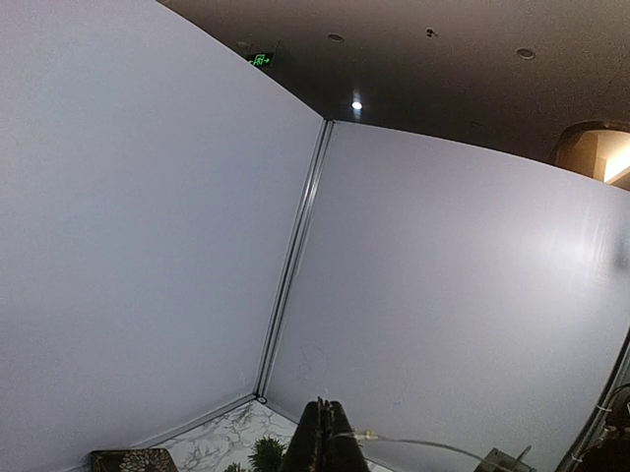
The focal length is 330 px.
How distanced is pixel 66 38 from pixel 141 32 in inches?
5.38

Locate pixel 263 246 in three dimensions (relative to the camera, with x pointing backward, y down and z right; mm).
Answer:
(-918, 11, -162)

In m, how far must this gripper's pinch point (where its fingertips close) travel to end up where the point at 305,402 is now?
1.036

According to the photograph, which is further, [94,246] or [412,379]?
[412,379]

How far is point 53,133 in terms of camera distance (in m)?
0.367

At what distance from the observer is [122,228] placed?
52.7 centimetres

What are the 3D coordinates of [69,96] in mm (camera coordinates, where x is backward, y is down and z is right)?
(-369, -221, -382)

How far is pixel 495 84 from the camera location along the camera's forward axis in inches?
80.27

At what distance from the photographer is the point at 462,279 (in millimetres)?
819

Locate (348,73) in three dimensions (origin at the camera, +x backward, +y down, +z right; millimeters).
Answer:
(-2683, -1502, 244)

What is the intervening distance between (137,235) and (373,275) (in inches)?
24.76

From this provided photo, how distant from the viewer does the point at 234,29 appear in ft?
7.919

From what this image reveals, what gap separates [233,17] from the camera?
222.1 centimetres

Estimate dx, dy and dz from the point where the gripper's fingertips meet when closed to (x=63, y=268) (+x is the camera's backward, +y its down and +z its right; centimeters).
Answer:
(-34.4, -0.9, -43.1)

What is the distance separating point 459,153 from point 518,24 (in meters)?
1.370

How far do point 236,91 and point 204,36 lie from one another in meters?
0.154

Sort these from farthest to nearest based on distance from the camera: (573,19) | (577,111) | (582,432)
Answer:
(577,111) → (573,19) → (582,432)

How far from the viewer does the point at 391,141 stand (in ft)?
3.039

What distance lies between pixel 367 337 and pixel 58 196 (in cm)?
83.5

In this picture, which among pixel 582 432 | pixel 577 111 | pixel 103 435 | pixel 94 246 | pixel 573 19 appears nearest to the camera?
pixel 94 246

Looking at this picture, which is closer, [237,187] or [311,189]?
[237,187]

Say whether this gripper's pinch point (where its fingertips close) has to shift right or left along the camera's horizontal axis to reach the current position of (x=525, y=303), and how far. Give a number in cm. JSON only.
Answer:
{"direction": "right", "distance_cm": 52.5}

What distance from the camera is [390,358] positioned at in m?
0.895

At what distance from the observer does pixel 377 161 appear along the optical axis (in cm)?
94.4

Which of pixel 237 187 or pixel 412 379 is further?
pixel 412 379

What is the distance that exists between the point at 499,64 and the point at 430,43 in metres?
0.496

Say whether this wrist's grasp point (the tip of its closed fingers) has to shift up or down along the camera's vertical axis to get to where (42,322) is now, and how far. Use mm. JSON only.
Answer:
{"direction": "down", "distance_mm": 81}
